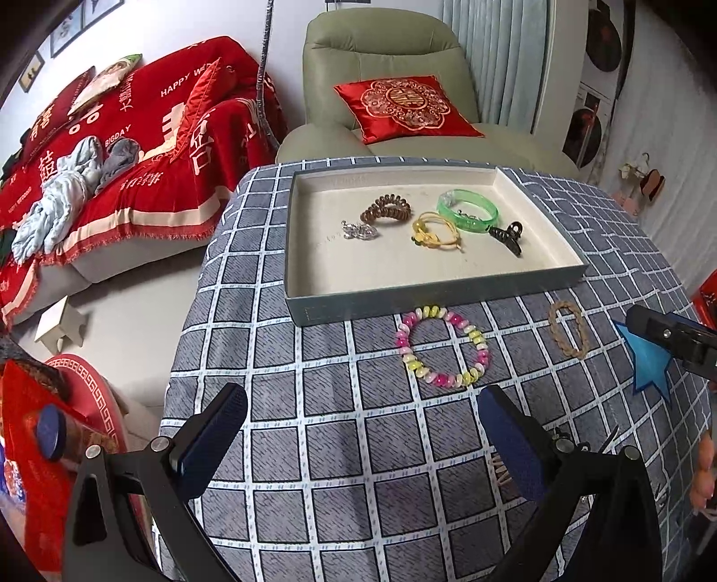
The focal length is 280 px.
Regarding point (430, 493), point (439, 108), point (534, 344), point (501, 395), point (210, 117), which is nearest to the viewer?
point (501, 395)

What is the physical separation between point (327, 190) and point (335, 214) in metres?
0.061

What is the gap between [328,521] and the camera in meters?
0.127

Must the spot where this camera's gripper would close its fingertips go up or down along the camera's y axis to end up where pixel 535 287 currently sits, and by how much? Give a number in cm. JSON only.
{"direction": "up", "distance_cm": 5.3}

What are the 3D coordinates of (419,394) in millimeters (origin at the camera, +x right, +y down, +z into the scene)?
(39, 60, 177)

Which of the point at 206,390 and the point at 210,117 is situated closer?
the point at 206,390

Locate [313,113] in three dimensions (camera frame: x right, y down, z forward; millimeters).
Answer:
(-196, -772, 902)

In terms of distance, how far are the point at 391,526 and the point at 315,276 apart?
0.203m

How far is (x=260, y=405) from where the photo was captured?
0.573ft

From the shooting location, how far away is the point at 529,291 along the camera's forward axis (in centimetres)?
22.4

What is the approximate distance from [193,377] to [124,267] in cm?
110.2

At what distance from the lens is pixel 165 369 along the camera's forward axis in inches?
30.40

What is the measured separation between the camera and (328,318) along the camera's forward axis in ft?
0.681

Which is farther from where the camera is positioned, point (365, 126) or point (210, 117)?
point (365, 126)

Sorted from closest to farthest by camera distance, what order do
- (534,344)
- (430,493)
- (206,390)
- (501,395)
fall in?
(501,395) → (430,493) → (206,390) → (534,344)

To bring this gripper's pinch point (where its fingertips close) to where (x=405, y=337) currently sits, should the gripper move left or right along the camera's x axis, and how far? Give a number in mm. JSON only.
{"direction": "right", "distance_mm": 32}

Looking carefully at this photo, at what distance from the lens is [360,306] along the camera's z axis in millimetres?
202

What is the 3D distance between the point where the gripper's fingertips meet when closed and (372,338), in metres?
0.075

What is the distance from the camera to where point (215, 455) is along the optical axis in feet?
0.244

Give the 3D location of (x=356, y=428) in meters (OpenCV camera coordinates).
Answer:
(-0.003, 0.078, 0.164)

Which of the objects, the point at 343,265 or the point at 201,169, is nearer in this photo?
the point at 343,265

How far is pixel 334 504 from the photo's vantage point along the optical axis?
0.440 feet

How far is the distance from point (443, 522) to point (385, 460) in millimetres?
56

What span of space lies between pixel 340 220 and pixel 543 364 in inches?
9.59

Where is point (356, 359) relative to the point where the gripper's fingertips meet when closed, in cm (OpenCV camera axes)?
(-0.4, 0.3, 6.4)

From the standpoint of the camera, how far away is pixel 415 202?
0.312 metres

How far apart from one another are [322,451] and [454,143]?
84.4 centimetres
